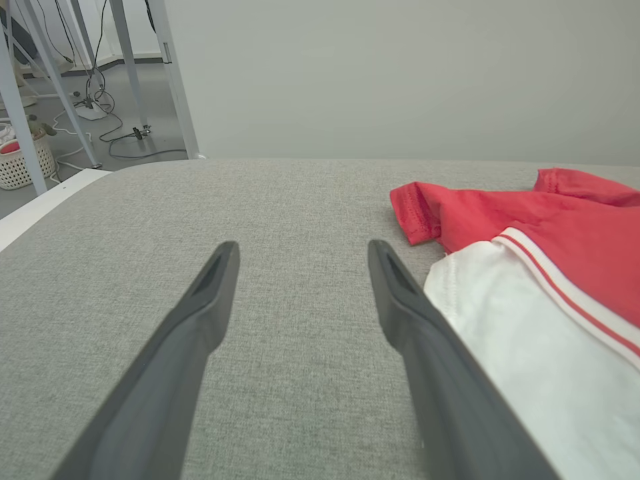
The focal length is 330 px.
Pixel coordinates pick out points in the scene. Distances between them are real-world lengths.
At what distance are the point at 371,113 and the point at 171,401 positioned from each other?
22.63 inches

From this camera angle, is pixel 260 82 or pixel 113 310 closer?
pixel 113 310

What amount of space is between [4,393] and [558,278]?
0.317 metres

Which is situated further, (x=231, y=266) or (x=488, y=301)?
(x=488, y=301)

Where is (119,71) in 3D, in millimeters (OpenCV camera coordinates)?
(-1521, -1291, 2272)

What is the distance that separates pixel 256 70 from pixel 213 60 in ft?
0.254

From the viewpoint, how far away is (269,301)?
20.7 centimetres

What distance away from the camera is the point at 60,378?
6.64 inches

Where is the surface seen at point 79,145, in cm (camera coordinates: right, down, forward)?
(-101.9, -40.0, 126.0)

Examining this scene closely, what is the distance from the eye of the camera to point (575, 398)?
0.529 ft

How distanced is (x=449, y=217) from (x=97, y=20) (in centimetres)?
290.5

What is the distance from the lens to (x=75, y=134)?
4.515 ft

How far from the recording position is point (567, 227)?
0.215m

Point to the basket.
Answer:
[21, 167]

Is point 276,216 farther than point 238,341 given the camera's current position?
Yes

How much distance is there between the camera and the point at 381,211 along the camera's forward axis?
282 mm

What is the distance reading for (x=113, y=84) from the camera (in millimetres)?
2008

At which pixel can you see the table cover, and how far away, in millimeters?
(298, 199), 300 millimeters

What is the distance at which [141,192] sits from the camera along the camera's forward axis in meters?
0.327
